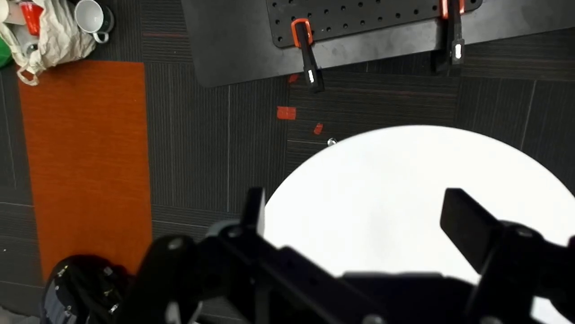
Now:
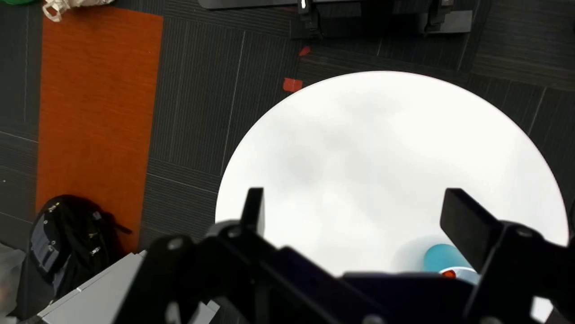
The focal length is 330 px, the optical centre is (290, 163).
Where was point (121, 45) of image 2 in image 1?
[104, 97]
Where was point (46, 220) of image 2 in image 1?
[57, 286]
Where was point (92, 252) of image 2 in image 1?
[111, 310]
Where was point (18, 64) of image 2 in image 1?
[0, 131]
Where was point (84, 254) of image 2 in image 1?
[103, 314]
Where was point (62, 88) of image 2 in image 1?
[50, 149]
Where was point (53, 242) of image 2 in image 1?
[69, 307]
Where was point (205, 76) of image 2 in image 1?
[196, 116]
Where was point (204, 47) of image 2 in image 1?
[190, 87]
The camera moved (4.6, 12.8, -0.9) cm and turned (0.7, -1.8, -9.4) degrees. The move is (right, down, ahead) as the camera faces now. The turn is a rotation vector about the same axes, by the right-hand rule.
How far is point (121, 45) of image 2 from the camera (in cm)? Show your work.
Match in image 1: (104, 97)
Lens distortion: small
Corrected for the turn = (104, 97) rotated by (-0.7, 1.8, 9.4) degrees = (130, 74)
Shift in y = 74 − 45 = 29 px
Pixels from centre = 74 − 163 = -89 px
Depth = (focal length × move down − pixels from centre × move ahead) ÷ shift = (330 × 12.8 − (-89) × (-0.9)) ÷ 29 = (4224 − 80.1) ÷ 29 = 4143.9 ÷ 29 = 142.9 cm
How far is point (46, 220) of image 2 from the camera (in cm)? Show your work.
Match in image 1: (57, 286)
Lens distortion: small
Corrected for the turn = (57, 286) rotated by (-0.7, 1.8, 9.4) degrees = (55, 250)
Shift in y = 250 − 220 = 30 px
Pixels from centre = 250 − 163 = 87 px
Depth = (focal length × move down − pixels from centre × move ahead) ÷ shift = (330 × 12.8 − 87 × (-0.9)) ÷ 30 = (4224 − (-78.3)) ÷ 30 = 4302.3 ÷ 30 = 143.4 cm
